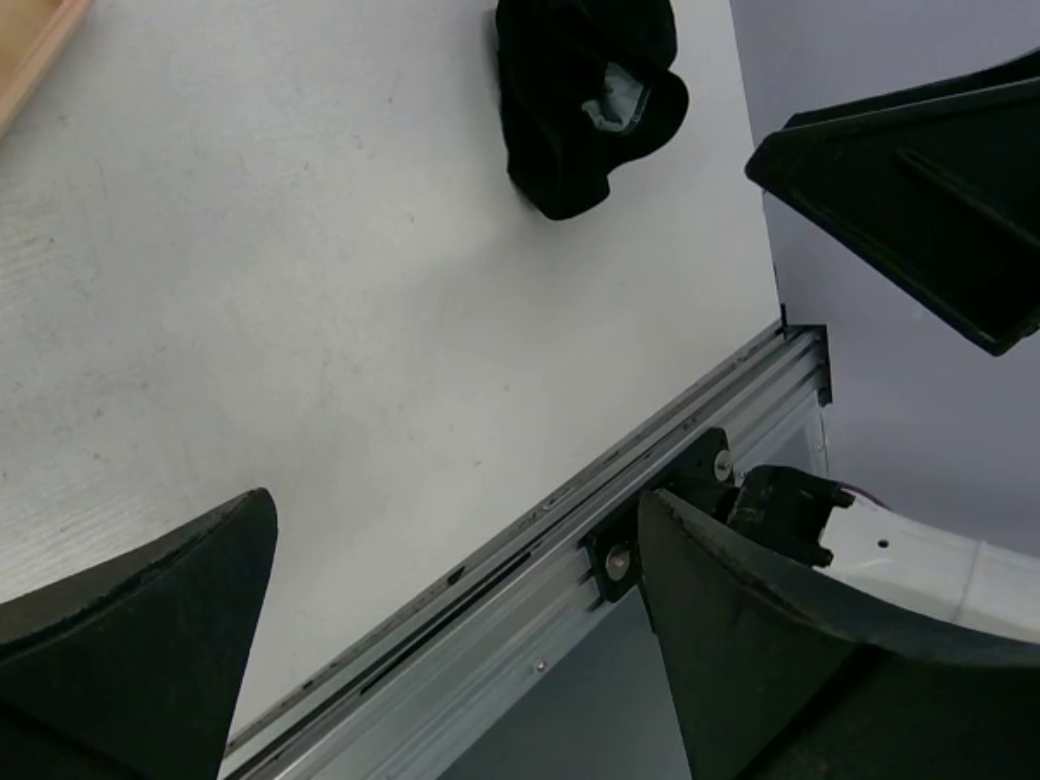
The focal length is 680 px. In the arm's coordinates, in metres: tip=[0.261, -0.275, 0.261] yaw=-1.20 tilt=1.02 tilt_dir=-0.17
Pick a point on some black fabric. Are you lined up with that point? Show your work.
Black fabric: pixel (557, 44)
Spot straight below the gripper: (160, 430)
Gap right in the picture ≈ 0.238 m
Gap up in the picture ≈ 0.247 m
Picture right, in the arm's axes = (cos(yaw), sin(yaw)) = (cos(-1.20), sin(-1.20)) = (0.362, -0.932)
Picture up, in the arm's axes = (-sin(yaw), cos(yaw)) = (0.932, 0.362)
Move = gap right × picture right + gap up × picture up = 0.238 × (0.362, -0.932) + 0.247 × (0.932, 0.362) = (0.316, -0.132) m
New position = tip + move = (0.261, -0.275) + (0.316, -0.132) = (0.577, -0.407) m
Length of the move = √(0.316² + (-0.132)²) = 0.342 m
Lined up (within 0.02 m)? 0.342 ≥ 0.02, so no
